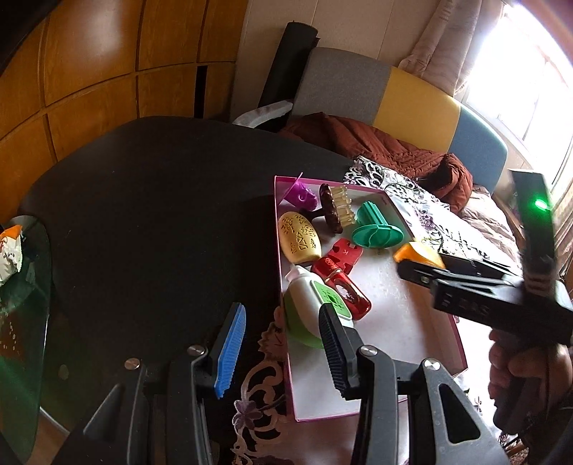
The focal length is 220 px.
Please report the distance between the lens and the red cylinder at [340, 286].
~20.7 centimeters
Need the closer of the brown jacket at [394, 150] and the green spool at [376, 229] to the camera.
the green spool
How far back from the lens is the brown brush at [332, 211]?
~24.5 centimeters
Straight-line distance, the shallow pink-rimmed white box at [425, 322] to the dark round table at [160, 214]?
~35.9 centimeters
